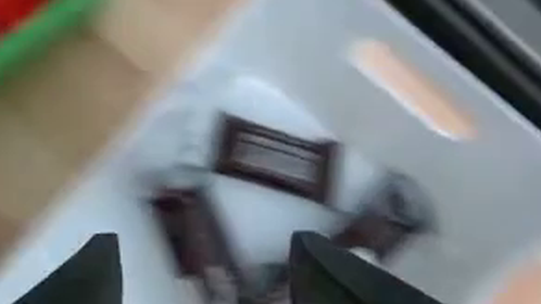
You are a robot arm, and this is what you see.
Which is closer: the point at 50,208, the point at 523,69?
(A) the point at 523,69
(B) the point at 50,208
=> (B)
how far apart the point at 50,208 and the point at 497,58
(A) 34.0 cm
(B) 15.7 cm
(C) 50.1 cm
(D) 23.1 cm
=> (D)
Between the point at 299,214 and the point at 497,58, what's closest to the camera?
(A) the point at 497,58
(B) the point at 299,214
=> (B)
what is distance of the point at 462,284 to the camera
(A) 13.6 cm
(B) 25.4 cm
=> (B)
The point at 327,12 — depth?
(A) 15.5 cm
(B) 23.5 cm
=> (B)
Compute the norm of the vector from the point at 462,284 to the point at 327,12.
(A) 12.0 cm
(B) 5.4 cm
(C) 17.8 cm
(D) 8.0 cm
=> (A)
